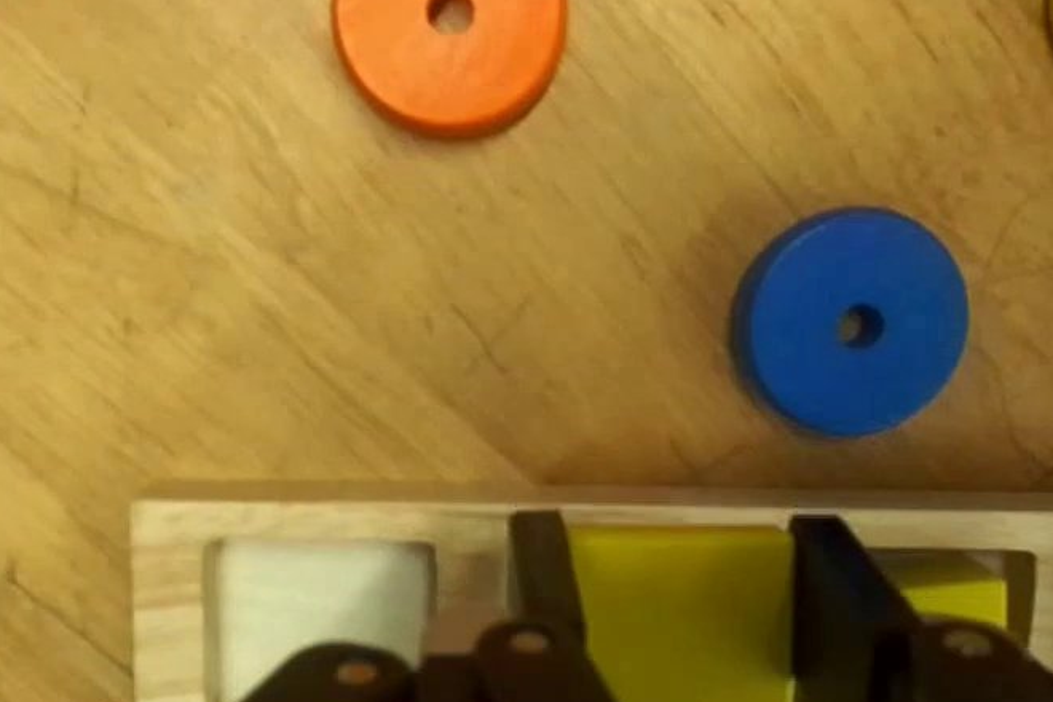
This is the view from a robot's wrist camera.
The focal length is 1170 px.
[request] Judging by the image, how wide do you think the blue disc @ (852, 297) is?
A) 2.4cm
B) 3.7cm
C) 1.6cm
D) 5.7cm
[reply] B)
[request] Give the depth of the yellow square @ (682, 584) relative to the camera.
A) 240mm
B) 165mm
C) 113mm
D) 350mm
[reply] B)
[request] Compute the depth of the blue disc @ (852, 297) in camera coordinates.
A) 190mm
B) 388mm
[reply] A)
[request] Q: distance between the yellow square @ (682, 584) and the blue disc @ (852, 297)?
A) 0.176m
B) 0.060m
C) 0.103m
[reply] B)
